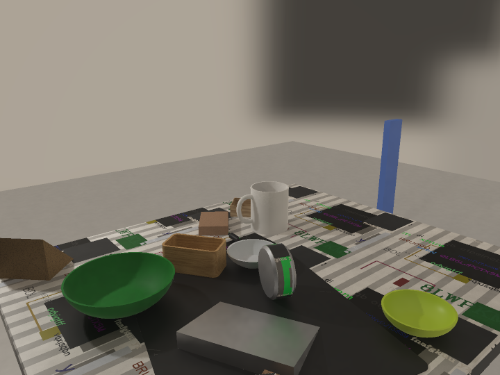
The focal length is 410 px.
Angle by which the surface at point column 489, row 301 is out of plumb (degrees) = 90
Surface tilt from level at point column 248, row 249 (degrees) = 42
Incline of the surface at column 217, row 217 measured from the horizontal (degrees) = 0
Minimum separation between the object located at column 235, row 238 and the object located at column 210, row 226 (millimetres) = 7
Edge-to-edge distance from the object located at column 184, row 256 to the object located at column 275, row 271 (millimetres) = 75
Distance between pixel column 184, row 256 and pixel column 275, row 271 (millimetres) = 189
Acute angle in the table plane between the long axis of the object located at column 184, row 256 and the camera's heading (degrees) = 74
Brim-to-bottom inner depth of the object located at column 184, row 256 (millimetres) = 45
